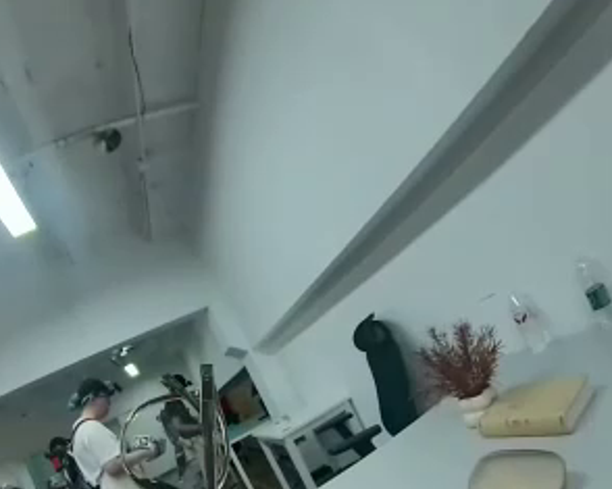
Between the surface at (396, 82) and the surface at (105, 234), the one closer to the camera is the surface at (396, 82).
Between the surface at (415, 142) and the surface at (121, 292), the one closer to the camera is the surface at (415, 142).
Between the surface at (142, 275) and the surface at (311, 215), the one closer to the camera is the surface at (311, 215).
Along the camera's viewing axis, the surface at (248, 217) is 221 centimeters out.
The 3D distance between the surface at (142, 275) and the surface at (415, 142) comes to 283 centimeters.
